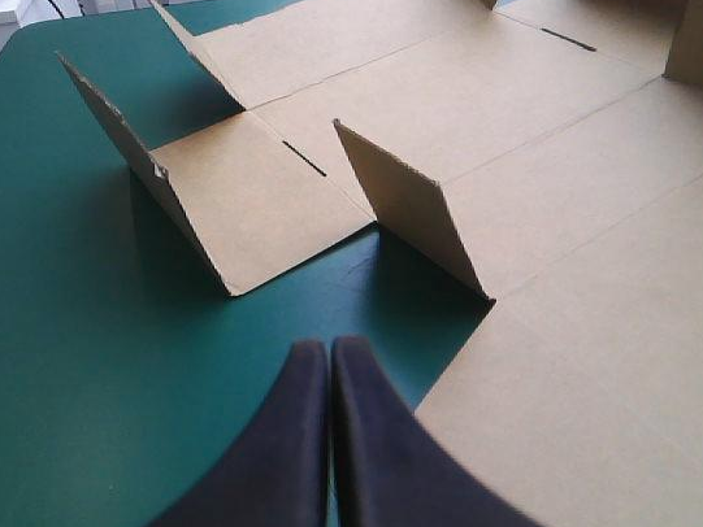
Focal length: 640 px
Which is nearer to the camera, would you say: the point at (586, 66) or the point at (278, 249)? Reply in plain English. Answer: Closer: the point at (278, 249)
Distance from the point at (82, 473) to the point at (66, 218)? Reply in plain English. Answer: Looks like 194 mm.
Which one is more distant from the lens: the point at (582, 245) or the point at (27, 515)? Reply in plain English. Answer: The point at (582, 245) sits farther back.
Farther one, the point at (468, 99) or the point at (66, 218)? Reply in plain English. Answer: My answer is the point at (468, 99).
